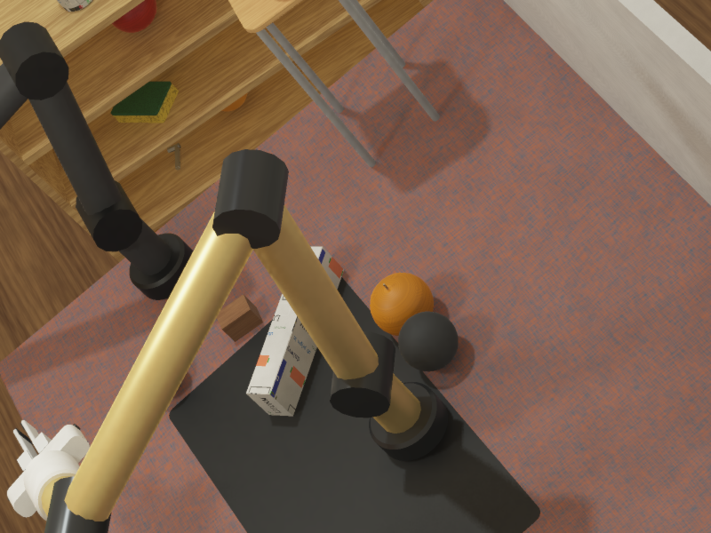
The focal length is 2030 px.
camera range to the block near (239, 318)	242 cm.
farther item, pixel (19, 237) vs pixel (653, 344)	Pixel (19, 237).
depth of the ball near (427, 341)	222 cm.
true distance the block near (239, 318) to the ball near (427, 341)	30 cm.
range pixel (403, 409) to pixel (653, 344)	27 cm.
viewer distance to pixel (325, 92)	254 cm.
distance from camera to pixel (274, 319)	236 cm.
